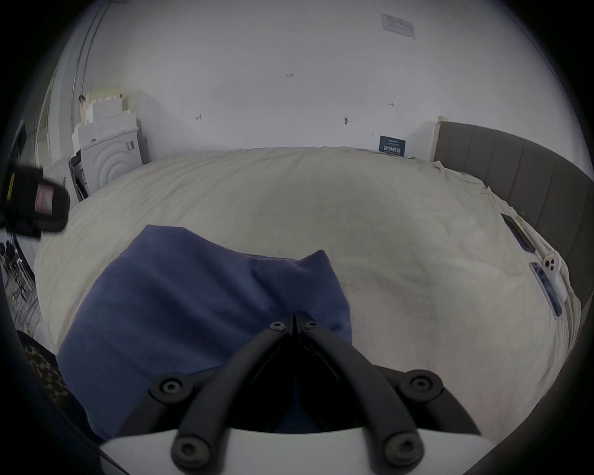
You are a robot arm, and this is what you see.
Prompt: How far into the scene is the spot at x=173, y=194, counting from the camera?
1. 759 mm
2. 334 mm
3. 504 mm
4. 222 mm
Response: 2.

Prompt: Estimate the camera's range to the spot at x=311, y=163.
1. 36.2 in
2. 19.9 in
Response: 2.

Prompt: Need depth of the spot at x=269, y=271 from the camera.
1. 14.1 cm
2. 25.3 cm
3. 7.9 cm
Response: 1.

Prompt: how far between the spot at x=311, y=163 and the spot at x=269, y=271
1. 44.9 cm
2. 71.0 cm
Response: 1.

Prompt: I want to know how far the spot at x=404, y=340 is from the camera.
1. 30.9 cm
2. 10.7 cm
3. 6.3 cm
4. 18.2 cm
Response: 2.

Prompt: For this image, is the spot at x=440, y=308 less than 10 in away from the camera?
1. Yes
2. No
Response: 1.

